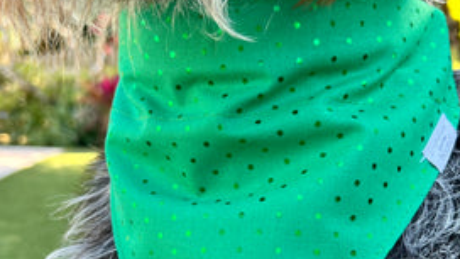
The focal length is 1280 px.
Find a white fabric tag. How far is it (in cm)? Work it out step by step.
Pixel: (440, 144)
Endpoints: (435, 166), (447, 117)
Apparent size = √((447 − 435)² + (166 − 117)²) = 50 px
Physical size ≈ 2.2 cm
Depth = focal length × physical size ÷ apparent size = 1280 × 2.2 ÷ 50 = 56.3 cm
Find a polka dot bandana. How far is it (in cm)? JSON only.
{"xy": [269, 176], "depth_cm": 55.1}
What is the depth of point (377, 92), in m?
0.554
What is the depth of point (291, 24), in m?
0.544
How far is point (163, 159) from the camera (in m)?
0.566
